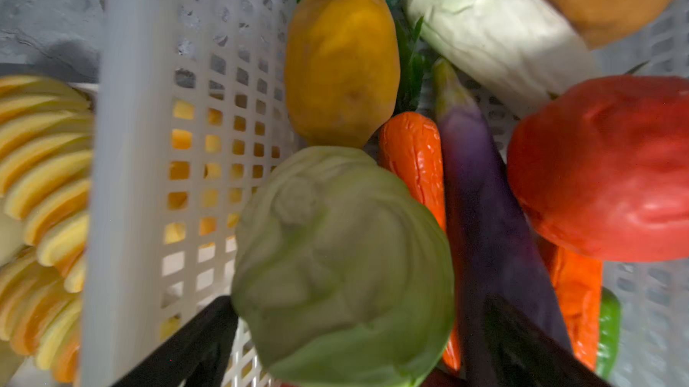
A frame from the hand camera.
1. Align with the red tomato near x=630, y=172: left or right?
right
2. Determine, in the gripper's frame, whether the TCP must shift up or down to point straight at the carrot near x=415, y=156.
up
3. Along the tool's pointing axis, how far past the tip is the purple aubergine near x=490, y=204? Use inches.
~1.8 in
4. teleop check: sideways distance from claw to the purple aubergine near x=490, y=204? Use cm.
6.6 cm right
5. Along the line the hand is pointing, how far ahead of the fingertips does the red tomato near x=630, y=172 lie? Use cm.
~1.4 cm
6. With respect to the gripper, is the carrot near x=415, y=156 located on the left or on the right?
right
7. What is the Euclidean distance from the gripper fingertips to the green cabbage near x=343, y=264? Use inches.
~1.1 in
